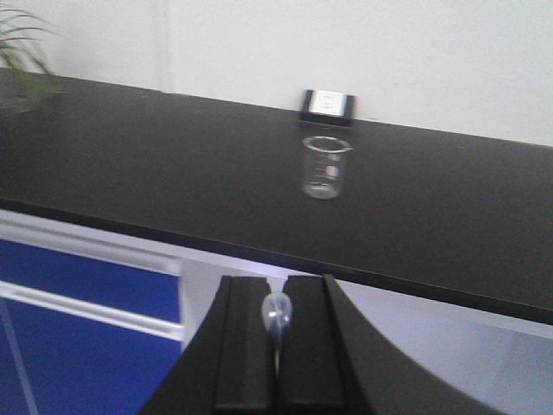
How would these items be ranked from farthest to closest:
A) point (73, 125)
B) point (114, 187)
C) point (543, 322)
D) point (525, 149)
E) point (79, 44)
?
point (79, 44) → point (525, 149) → point (73, 125) → point (114, 187) → point (543, 322)

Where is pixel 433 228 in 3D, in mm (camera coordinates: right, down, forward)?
(251, 55, 680)

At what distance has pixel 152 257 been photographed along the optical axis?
67.6 cm

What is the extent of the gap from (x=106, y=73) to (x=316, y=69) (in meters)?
0.655

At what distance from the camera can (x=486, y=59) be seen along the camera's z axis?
105.5cm

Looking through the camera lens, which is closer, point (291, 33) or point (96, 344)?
point (96, 344)

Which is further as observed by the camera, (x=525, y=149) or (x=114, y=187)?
(x=525, y=149)

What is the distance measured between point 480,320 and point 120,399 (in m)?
0.709

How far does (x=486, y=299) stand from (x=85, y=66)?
4.199ft

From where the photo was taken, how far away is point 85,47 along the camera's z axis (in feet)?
4.287

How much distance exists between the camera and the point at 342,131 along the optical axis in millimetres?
1089

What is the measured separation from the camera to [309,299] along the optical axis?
10.8 cm

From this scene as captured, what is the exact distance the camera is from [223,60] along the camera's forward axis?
121.7 cm

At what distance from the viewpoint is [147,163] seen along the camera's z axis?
840mm

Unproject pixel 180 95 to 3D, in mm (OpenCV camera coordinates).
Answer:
(-286, -295, 1276)

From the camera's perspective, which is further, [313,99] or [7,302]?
[313,99]

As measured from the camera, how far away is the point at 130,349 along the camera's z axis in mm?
792

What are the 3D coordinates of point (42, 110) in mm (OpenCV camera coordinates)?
(-587, -212, 1082)

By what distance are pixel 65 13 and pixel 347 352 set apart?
146.6 centimetres

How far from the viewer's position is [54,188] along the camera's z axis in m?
0.737

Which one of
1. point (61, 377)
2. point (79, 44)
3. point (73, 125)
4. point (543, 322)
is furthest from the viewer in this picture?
point (79, 44)

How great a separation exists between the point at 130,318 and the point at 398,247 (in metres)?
0.477

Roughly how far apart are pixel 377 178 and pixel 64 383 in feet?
2.515
